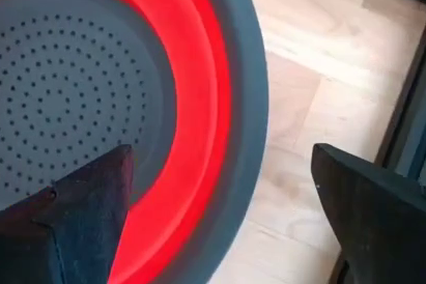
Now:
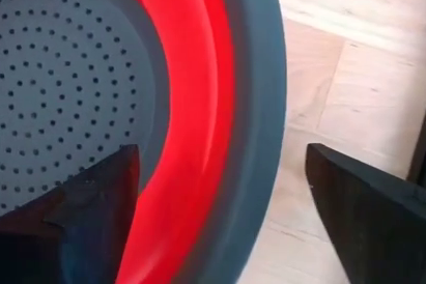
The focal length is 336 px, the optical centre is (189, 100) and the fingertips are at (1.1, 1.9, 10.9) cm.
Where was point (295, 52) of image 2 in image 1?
[281, 82]
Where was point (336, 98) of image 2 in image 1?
[311, 123]
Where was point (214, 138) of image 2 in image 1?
[213, 146]
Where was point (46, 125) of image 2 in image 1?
[68, 129]
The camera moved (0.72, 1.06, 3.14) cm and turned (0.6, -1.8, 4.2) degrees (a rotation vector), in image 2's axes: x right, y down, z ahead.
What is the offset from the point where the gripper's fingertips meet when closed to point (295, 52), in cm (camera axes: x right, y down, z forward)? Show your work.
In image 1: (281, 82)
Lens distortion: small
Corrected for the turn = (281, 82) rotated by (-0.6, 1.8, -4.2) degrees = (291, 78)
Disparity in y = 78 - 52 = 26 px
Pixels from centre = 78 - 100 = -22 px
Depth = (focal length * move down - pixels from centre * move ahead) / disparity = (336 * 1.06 - (-22) * 3.14) / 26 = (356.16 - (-69.08)) / 26 = 425.24 / 26 = 16.4 cm
Right of the camera = (x - centre x) * depth / focal length = (295 - 189) * 16.4 / 336 = 5.2 cm
Down from the camera = (y - centre y) * depth / focal length = (52 - 100) * 16.4 / 336 = -2.3 cm
From the fingertips = (right, down, depth) - fingertips = (5.2, -2.3, 16.4) - (1.1, 1.9, 10.9) = (4.1, -4.2, 5.5) cm
Would the fingertips close on that exact spot? no
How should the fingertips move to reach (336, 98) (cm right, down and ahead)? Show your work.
In image 1: (311, 123)
Lens distortion: small
Corrected for the turn = (311, 123) rotated by (-0.6, 1.8, -4.2) degrees = (325, 117)
Disparity in y = 117 - 98 = 19 px
Pixels from centre = 117 - 100 = 17 px
Depth = (focal length * move down - pixels from centre * move ahead) / disparity = (336 * 1.06 - 17 * 3.14) / 19 = (356.16 - 53.38) / 19 = 302.78 / 19 = 15.9 cm
Right of the camera = (x - centre x) * depth / focal length = (336 - 189) * 15.9 / 336 = 7.0 cm
Down from the camera = (y - centre y) * depth / focal length = (98 - 100) * 15.9 / 336 = -0.1 cm
From the fingertips = (right, down, depth) - fingertips = (7.0, -0.1, 15.9) - (1.1, 1.9, 10.9) = (5.9, -2.0, 5.0) cm
Would the fingertips close on that exact spot? no
